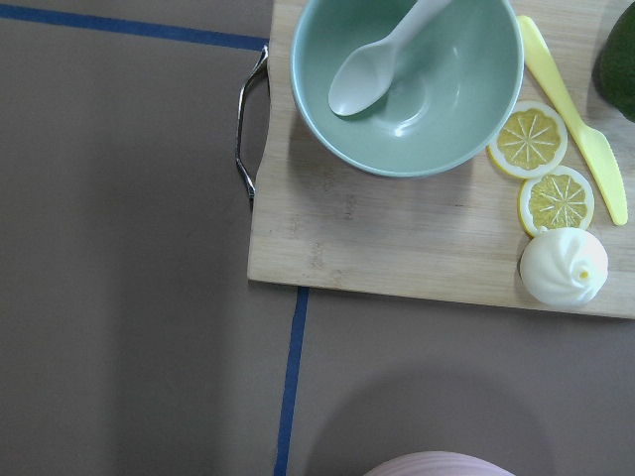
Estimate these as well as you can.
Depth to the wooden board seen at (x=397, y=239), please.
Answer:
34.5 cm.
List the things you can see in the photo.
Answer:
There's a pale green bowl, a white spoon, a yellow plastic knife, two lemon slices, a white swirl-shaped object, a wooden board with a metal handle, a dark green object at the right edge and a pale pink object at the bottom edge.
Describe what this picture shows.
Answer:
A wooden board on a grey surface with blue lines holds a bowl with a spoon in it, along with lemon slices, a yellow knife and a white swirl-shaped object.
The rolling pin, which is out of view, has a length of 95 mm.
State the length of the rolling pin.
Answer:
The rolling pin is 95 mm long.
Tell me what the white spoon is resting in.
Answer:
The white spoon is in the pale green bowl.
